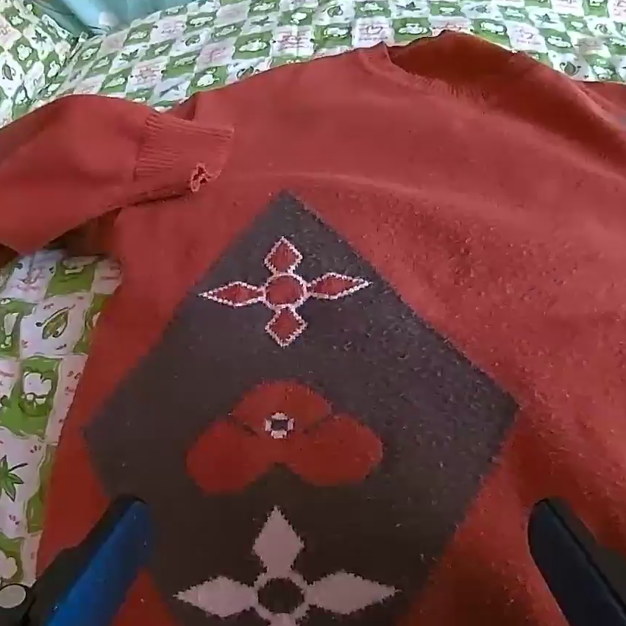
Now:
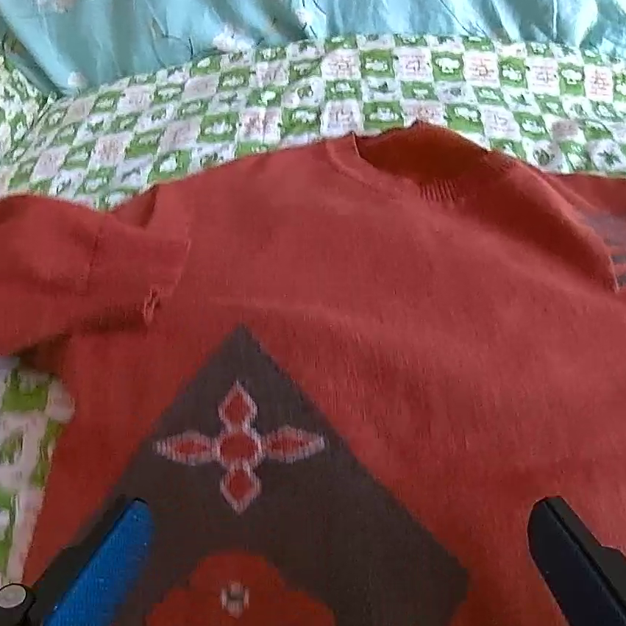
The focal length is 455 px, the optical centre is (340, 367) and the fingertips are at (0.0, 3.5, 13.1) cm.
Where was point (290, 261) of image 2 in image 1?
[331, 142]
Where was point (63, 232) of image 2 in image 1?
[108, 127]
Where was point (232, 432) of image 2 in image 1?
[278, 277]
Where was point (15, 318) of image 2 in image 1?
[62, 206]
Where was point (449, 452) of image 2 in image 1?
[491, 297]
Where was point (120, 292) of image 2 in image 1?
[166, 173]
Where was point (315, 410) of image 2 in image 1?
[359, 258]
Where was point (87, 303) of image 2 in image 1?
[135, 186]
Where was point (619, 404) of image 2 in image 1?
out of view
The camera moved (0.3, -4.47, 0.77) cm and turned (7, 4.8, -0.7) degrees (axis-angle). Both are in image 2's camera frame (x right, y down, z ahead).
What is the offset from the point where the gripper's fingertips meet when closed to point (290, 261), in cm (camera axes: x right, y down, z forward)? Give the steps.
In image 1: (331, 142)
Lens distortion: too large to triangulate
Depth by eye ≈ 26.7 cm
Right of the camera = (x - centre x) × depth / focal length = (290 - 340) × 26.7 / 455 = -2.9 cm
Down from the camera = (y - centre y) × depth / focal length = (261 - 367) × 26.7 / 455 = -6.2 cm
Offset = (right, down, depth) - fingertips = (-2.9, -6.2, 26.7) - (0.0, 3.5, 13.1) = (-2.9, -9.7, 13.6) cm
Between the fingers? no
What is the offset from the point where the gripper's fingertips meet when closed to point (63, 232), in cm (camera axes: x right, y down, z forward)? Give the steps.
In image 1: (108, 127)
Lens distortion: too large to triangulate
Depth by eye ≈ 23.3 cm
Right of the camera ≈ -17.0 cm
Down from the camera ≈ -8.2 cm
Offset = (right, down, depth) - fingertips = (-17.0, -8.2, 23.3) - (0.0, 3.5, 13.1) = (-17.0, -11.7, 10.2) cm
Between the fingers? no
